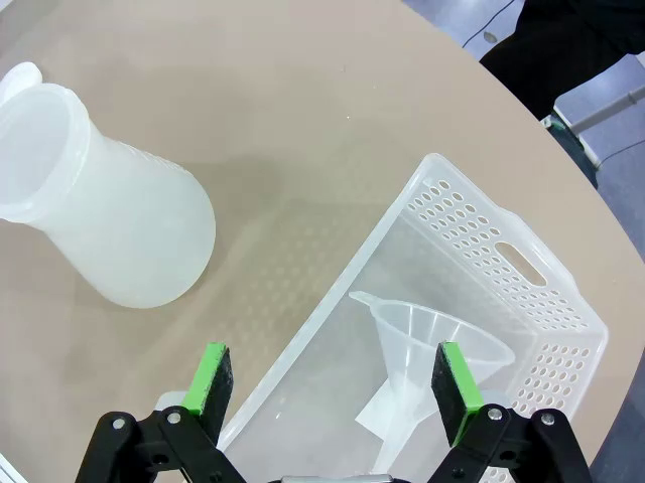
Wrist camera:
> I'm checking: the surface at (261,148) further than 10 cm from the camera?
yep
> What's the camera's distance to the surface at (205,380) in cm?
10.8 cm
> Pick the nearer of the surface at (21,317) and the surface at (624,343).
the surface at (21,317)
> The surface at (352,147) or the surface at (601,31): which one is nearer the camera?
the surface at (352,147)
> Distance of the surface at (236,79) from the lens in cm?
27.4 cm
